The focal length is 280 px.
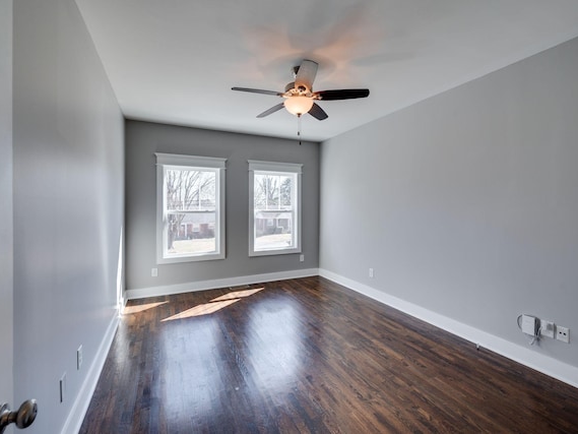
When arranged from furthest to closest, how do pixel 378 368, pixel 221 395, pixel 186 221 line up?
pixel 186 221 → pixel 378 368 → pixel 221 395

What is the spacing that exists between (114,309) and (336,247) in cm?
346

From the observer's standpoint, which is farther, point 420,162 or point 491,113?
point 420,162

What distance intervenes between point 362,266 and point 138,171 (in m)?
3.69

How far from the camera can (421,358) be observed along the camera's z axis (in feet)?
8.49

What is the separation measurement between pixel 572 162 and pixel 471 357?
1837 millimetres

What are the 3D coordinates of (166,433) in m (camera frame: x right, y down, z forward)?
(-0.75, 1.32, 1.68)

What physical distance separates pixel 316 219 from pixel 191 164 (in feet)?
8.31

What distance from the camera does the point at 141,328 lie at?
305 cm

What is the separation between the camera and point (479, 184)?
9.41 feet

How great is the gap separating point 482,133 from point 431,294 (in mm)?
1834

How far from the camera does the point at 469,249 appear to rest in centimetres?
296

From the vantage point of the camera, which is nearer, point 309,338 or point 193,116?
point 309,338

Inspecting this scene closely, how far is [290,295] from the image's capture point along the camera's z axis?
427 centimetres

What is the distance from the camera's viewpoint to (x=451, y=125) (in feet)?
10.2

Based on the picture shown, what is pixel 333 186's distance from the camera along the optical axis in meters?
5.10

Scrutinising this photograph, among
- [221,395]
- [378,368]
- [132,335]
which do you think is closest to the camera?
[221,395]

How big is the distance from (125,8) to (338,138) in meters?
3.67

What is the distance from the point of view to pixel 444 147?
3.20m

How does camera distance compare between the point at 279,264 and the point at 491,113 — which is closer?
the point at 491,113

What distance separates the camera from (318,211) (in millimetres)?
5525

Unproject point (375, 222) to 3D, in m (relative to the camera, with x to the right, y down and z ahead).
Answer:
(1.27, 0.07, 4.17)

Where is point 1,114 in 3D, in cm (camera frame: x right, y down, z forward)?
(-65, -23, 61)
